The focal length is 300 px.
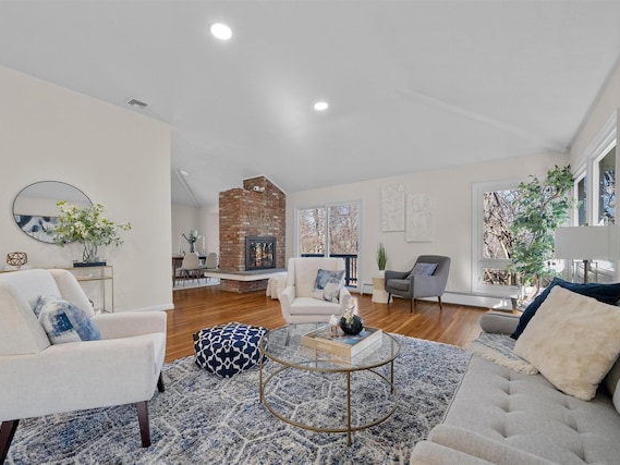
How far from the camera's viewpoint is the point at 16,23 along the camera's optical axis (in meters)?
2.85

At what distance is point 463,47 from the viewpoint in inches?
103

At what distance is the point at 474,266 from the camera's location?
495cm

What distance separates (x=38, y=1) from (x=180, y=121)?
203cm

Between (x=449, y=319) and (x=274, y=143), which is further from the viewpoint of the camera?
(x=274, y=143)

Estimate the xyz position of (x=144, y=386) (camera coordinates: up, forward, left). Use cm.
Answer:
(-81, 157, 87)

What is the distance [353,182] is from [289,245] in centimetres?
232

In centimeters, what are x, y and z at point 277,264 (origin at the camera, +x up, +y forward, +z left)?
(-78, 738, 81)

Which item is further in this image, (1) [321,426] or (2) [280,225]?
(2) [280,225]

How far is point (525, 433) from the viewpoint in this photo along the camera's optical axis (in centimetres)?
105

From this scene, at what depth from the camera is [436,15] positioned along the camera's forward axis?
2359mm

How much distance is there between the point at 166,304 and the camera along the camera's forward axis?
4.66 metres

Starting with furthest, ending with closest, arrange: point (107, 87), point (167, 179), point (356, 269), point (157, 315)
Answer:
1. point (356, 269)
2. point (167, 179)
3. point (107, 87)
4. point (157, 315)

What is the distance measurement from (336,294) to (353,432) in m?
1.68

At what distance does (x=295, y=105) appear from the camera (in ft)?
13.4

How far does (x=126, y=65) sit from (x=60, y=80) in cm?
91

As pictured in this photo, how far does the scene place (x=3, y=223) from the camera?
3.29m

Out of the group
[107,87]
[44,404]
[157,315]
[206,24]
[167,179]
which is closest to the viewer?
[44,404]

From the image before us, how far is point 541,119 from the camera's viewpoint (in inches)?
137

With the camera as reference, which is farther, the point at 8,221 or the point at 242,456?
the point at 8,221

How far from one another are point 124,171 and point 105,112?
79 cm

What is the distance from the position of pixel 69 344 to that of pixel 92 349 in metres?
0.14

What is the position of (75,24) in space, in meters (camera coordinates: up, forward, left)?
(2.01, 2.88, 2.26)
